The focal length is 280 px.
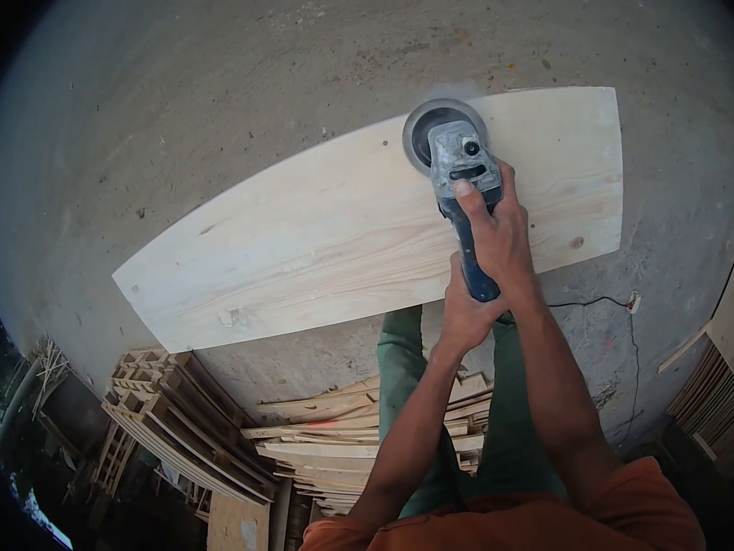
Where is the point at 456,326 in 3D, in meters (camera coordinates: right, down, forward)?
(0.113, 0.066, 0.342)

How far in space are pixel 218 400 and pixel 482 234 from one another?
1.795 meters

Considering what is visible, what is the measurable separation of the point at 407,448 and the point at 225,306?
44.6 cm

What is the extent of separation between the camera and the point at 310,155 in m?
0.380

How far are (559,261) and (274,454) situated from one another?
1709 mm

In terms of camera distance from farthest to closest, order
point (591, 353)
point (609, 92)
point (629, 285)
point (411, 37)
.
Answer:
point (591, 353) > point (629, 285) > point (411, 37) > point (609, 92)

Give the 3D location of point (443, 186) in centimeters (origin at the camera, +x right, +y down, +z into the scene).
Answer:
(7.4, -8.8, 26.2)

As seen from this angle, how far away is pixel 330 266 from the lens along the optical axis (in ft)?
1.513

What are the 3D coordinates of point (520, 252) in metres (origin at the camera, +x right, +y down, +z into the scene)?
(0.156, -0.024, 0.258)

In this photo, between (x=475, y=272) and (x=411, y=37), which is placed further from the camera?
(x=411, y=37)

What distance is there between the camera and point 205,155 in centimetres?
81.6

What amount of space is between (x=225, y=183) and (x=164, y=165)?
326 millimetres

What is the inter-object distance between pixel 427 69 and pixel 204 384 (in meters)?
1.848

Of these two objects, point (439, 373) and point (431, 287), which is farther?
point (431, 287)

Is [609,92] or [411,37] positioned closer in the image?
[609,92]

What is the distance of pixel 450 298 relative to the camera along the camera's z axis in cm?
36.2

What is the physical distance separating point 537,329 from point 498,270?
79 millimetres

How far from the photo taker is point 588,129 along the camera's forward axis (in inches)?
11.00

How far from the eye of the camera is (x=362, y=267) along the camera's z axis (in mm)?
455

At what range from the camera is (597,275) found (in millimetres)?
894

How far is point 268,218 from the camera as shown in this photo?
427 mm

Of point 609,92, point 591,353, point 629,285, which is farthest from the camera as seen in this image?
point 591,353

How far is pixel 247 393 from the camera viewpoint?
1489 millimetres
